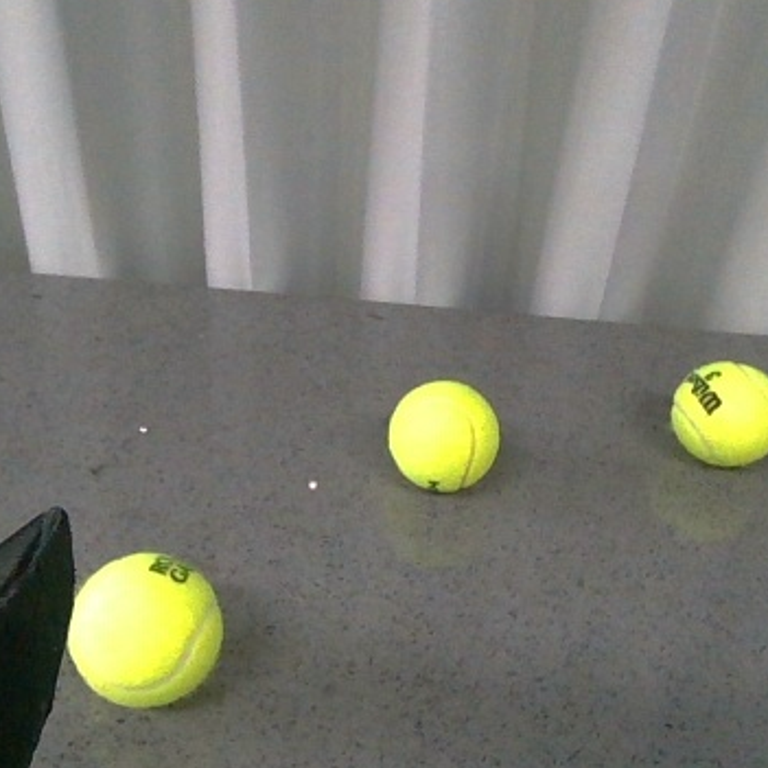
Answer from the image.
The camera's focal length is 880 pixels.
In this picture, the tennis ball at (147, 629) is left of the gripper or right?
=> Left
What is the remaining forward travel for the fingers to reach the tennis ball at (147, 629)? No need to be exact.
=> Roughly 18 cm
Wrist camera view: which way, up or down, to aim the gripper at the tennis ball at (147, 629)?
=> Down
